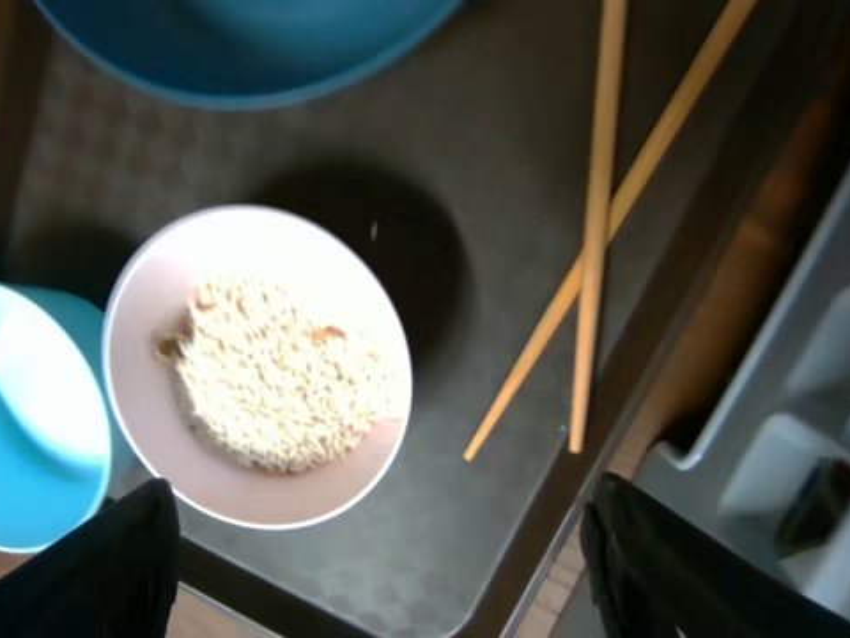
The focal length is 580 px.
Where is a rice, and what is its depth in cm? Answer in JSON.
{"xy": [284, 380], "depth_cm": 24.0}
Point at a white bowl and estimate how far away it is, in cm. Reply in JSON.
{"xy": [248, 240], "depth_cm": 22.2}
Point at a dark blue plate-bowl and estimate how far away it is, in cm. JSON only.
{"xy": [222, 54], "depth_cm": 22.5}
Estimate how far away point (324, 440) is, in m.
0.24
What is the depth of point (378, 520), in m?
0.26
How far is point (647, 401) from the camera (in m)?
0.22
